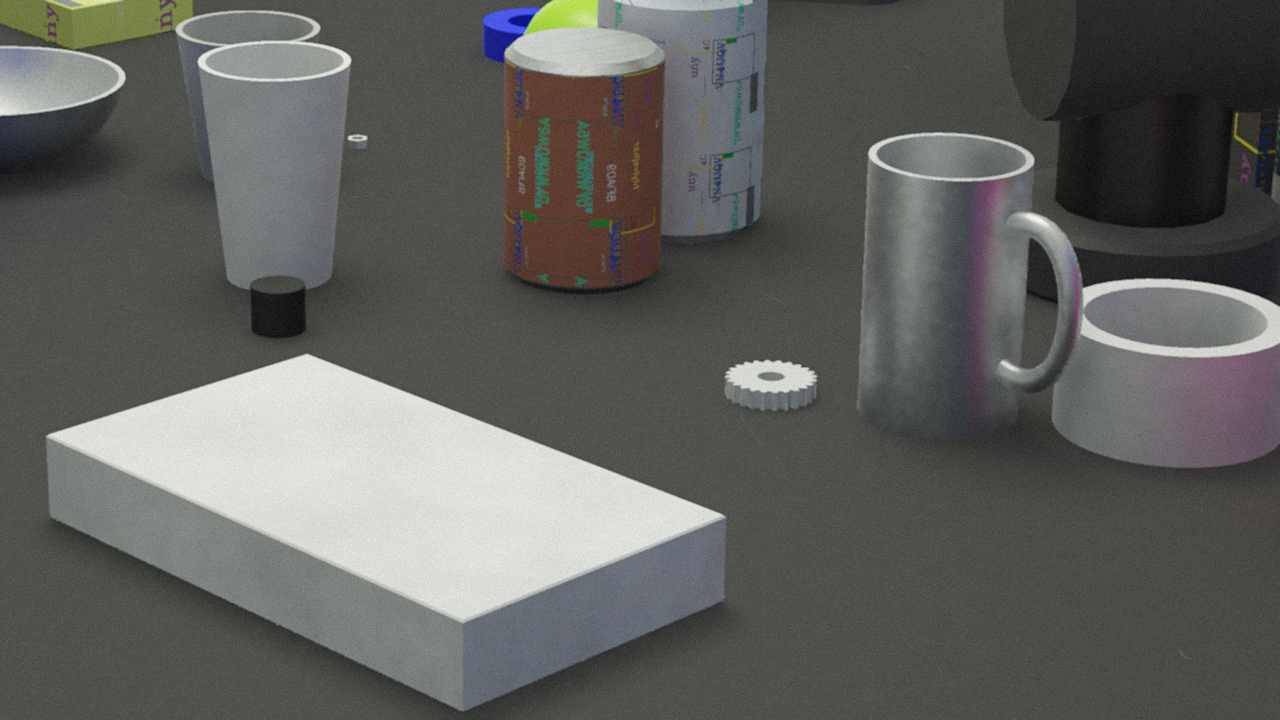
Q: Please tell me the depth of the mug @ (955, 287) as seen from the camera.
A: 1.32m
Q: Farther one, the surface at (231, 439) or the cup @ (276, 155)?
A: the cup @ (276, 155)
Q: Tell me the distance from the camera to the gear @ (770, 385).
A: 1.38m
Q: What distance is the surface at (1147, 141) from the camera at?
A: 1.49m
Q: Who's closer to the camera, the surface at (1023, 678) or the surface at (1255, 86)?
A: the surface at (1023, 678)
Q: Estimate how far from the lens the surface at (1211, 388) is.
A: 1.31m
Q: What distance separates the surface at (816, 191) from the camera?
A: 1.67m
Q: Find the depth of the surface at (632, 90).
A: 1.48m
